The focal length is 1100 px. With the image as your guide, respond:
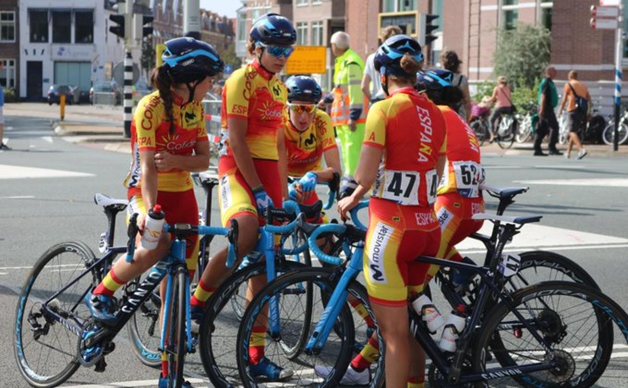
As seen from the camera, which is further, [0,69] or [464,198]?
[0,69]

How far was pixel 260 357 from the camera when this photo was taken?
5379mm

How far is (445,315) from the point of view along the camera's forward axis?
24.5 ft

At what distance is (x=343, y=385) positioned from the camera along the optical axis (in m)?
5.43

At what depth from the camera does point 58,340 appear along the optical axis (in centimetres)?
580

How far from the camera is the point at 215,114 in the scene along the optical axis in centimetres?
2288

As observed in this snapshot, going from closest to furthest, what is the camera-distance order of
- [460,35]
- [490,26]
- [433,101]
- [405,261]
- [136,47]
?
[405,261] → [433,101] → [136,47] → [490,26] → [460,35]

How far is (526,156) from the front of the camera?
2458 centimetres

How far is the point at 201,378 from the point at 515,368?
67.5 inches

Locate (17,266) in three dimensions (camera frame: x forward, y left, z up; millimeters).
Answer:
(9359, 2517, -613)

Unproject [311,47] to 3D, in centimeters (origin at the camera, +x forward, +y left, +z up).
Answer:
(4122, 10, 546)

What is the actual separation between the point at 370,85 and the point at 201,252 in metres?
7.36

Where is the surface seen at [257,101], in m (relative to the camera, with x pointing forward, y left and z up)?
(6.16, 0.32, 0.52)

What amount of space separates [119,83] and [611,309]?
25759 mm

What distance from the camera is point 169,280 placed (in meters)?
5.14

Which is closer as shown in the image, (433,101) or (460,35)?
(433,101)

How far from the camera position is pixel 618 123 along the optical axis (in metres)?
26.9

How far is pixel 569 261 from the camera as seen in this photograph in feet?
19.6

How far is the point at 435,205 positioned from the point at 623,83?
29.3 metres

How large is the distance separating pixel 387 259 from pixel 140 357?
1837 millimetres

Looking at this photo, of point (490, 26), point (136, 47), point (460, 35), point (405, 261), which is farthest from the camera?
point (460, 35)

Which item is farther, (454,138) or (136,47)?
(136,47)

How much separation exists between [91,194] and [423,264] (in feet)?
34.6
